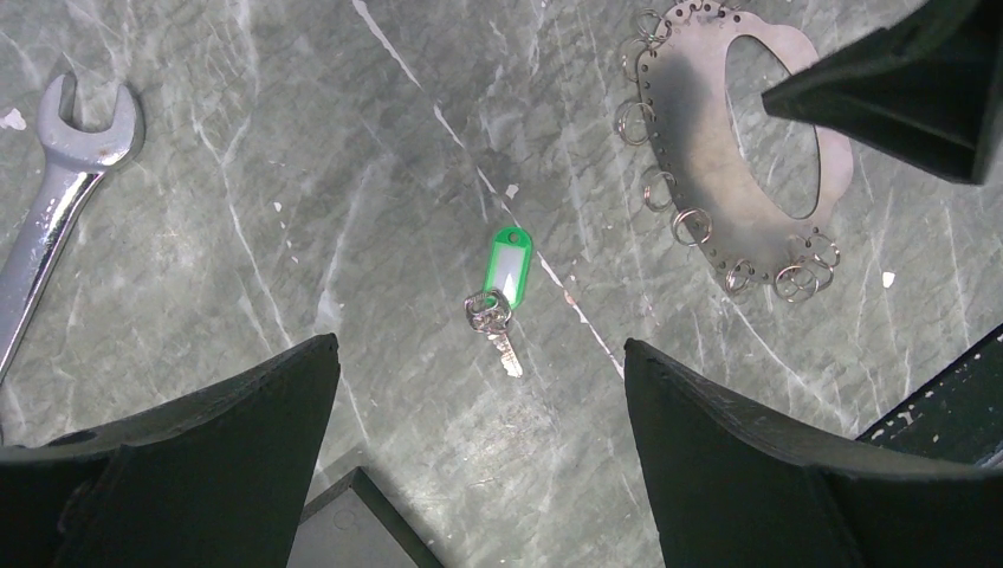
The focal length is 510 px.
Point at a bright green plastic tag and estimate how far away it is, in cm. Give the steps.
Position in the image: (513, 243)
Endpoints: (503, 294), (516, 227)
Apparent span = sqrt((516 - 503)^2 + (294 - 227)^2) = 68 px
True span ≈ 3.8 cm
Distance from the camera = focal length * true span / apparent span = 510 * 3.8 / 68 = 28.5 cm
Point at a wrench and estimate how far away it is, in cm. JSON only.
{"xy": [85, 154], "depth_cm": 25.8}
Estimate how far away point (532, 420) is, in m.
0.30
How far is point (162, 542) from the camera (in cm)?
7.2
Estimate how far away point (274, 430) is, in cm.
10.8
